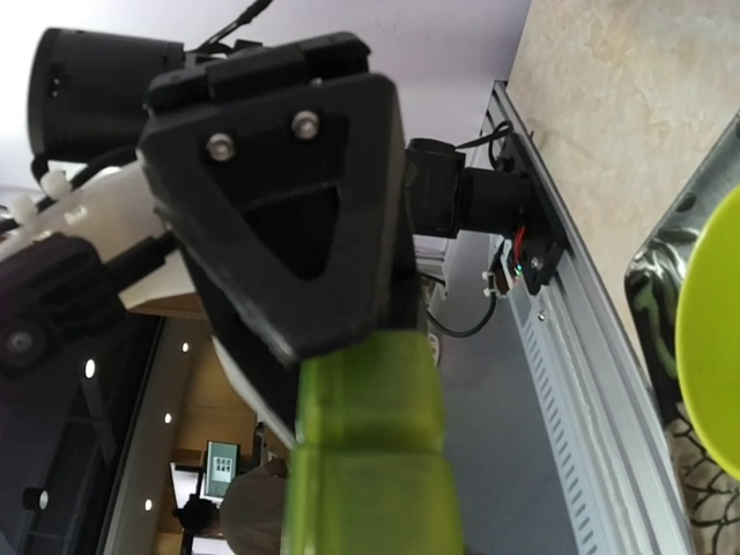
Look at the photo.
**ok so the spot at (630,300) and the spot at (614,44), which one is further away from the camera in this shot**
the spot at (614,44)

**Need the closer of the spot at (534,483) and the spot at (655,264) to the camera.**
the spot at (655,264)

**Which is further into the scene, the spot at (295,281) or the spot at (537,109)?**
the spot at (537,109)

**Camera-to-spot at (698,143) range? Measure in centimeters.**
31.2 cm

